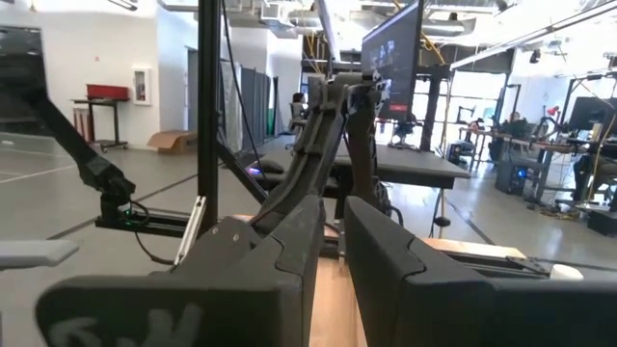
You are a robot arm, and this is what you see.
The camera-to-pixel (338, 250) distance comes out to 0.68 meters.
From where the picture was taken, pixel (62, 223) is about 2.60 meters away.
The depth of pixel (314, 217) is 0.09 meters.
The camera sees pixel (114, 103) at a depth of 5.15 meters.
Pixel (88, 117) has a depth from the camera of 5.17 meters.
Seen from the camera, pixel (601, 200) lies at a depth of 3.76 meters.
